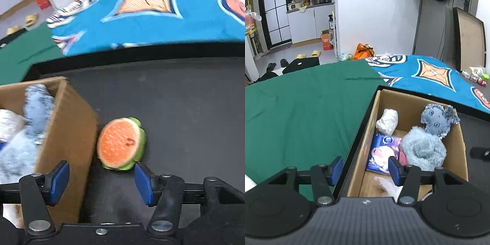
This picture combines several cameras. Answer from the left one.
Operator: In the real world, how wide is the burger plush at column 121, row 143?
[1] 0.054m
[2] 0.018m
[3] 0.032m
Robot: [1]
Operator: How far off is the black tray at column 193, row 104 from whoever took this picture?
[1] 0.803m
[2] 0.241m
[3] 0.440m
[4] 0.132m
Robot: [2]
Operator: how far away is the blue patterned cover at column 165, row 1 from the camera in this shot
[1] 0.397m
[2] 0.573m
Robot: [1]
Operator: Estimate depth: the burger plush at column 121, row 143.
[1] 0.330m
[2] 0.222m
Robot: [2]
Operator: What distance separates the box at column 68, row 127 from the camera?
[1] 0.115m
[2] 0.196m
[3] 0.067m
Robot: [2]
